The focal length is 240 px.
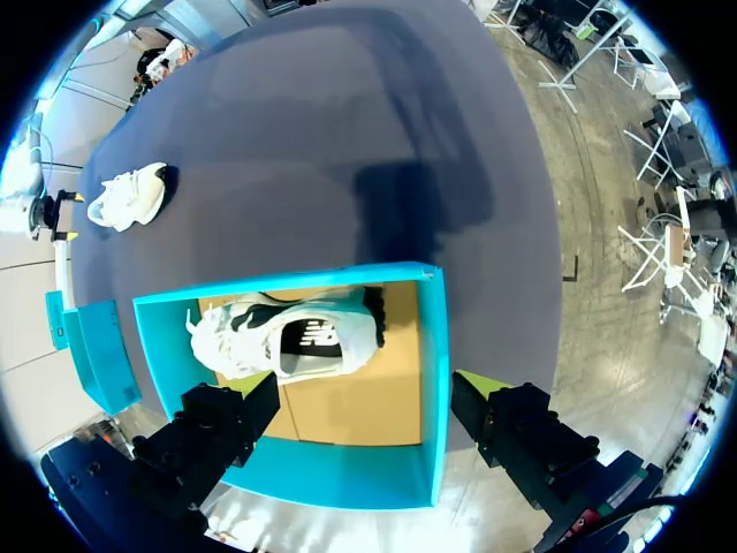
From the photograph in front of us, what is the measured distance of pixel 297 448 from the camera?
0.34 metres

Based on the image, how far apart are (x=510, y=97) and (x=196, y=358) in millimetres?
689

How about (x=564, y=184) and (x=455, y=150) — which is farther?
(x=564, y=184)

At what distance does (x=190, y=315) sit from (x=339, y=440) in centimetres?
32.5

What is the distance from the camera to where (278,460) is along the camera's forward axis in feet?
0.99

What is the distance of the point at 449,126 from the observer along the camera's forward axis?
28.5cm

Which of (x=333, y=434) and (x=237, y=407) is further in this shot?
(x=333, y=434)

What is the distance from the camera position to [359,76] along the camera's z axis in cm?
28.7

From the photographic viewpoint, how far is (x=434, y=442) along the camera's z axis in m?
0.20

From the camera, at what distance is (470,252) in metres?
0.30

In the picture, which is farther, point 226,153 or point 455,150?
point 226,153

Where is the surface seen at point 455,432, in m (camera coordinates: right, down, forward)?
(0.145, 0.246, 0.325)

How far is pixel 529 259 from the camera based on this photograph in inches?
11.53

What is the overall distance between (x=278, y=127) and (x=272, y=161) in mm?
63

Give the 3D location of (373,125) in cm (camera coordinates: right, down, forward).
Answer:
(1.0, -22.4, 29.6)

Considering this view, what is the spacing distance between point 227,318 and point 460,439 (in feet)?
1.32

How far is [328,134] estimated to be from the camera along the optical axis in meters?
0.30
